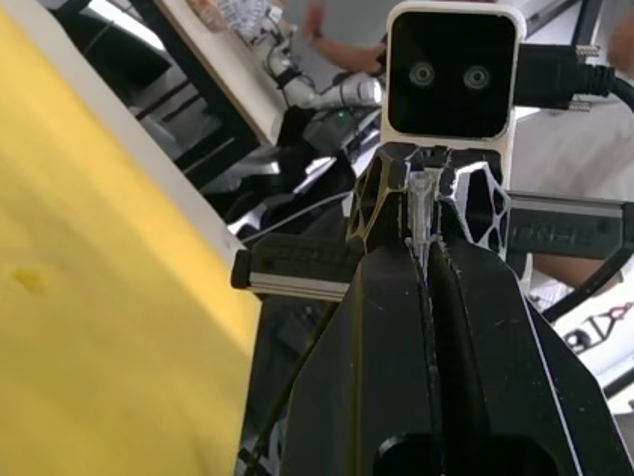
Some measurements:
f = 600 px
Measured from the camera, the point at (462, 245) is 9 centimetres away.
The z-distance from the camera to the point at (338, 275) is 17 centimetres.
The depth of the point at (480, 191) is 13 centimetres.
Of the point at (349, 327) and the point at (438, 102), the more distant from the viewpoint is the point at (438, 102).
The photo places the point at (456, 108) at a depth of 20 centimetres.
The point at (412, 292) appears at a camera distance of 7 centimetres.
